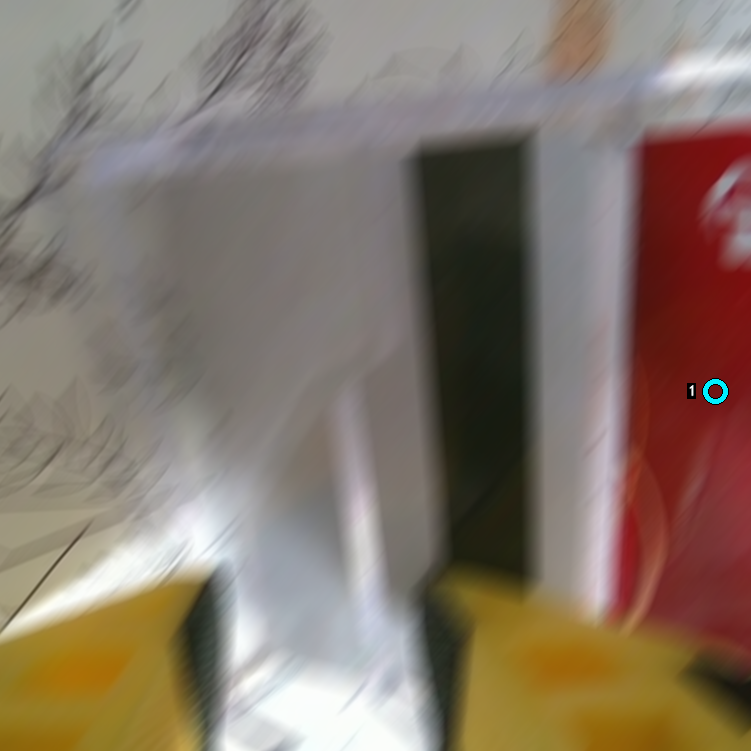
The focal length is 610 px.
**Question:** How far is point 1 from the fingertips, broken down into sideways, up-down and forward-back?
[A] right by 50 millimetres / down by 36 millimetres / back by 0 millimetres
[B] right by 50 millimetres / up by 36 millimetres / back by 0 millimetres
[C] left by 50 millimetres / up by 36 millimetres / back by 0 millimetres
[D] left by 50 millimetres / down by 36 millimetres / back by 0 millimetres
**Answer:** B

